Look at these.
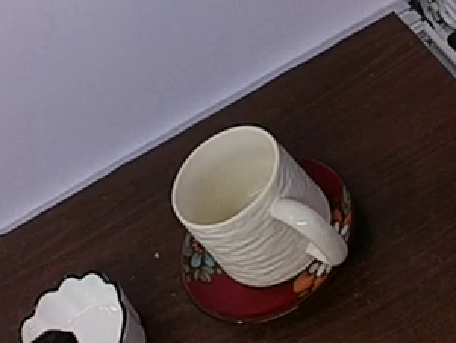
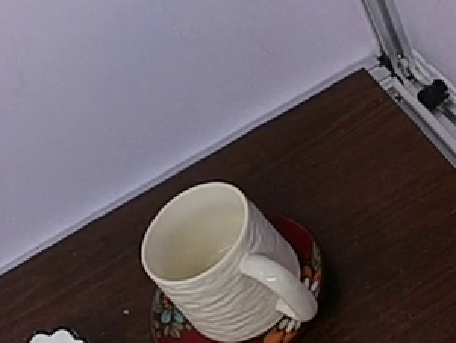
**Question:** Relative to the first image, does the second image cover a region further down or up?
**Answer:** up

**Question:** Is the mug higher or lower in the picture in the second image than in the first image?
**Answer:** lower

